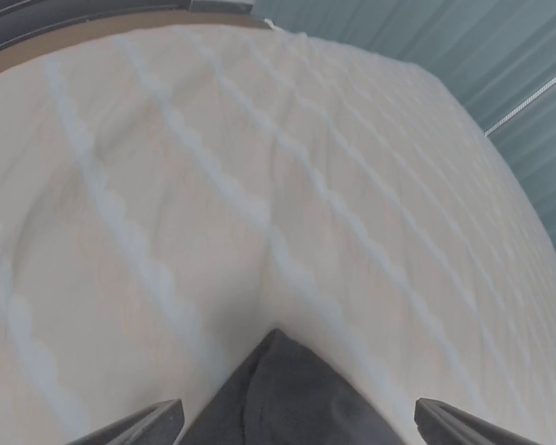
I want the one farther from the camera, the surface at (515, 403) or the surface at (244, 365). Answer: The surface at (515, 403).
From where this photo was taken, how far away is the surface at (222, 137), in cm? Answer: ~19.6 cm.
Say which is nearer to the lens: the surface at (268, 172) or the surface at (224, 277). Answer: The surface at (224, 277).
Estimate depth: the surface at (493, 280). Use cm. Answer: ~26.4 cm.
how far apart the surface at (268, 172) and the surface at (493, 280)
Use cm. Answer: ~32.2 cm.
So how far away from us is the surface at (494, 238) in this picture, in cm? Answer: ~32.9 cm.
